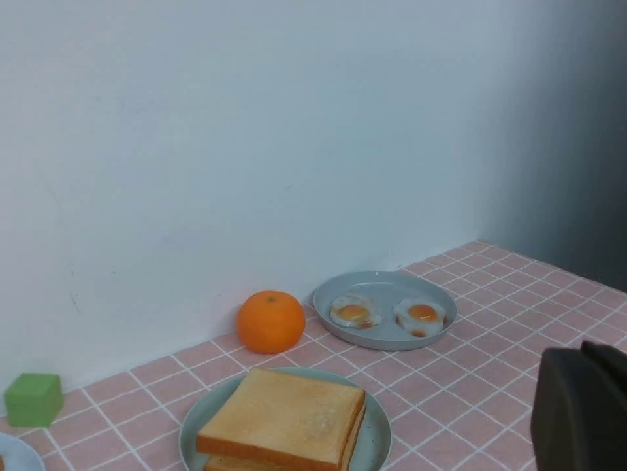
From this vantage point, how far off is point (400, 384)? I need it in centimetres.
67.8

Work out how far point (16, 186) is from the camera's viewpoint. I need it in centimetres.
52.7

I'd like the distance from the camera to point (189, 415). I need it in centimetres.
57.9

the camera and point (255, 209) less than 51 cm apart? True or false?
false

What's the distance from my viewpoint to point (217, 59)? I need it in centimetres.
60.8

